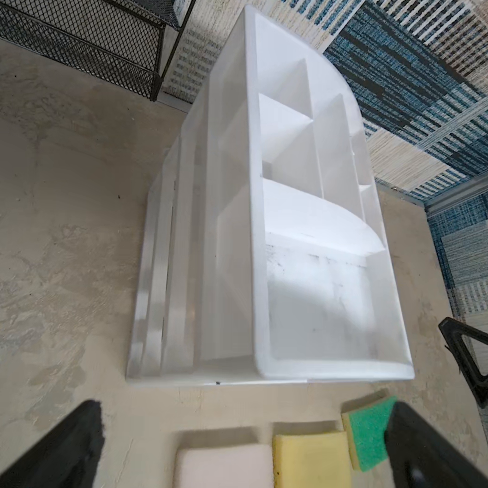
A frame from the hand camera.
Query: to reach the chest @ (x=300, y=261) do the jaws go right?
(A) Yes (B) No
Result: A
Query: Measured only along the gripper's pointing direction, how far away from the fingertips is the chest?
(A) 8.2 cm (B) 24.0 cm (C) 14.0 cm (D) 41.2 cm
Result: C
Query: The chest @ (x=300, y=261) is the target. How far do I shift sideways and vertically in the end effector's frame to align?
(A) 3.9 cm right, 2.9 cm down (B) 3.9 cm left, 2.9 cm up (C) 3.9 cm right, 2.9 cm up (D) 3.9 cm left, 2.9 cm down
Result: A
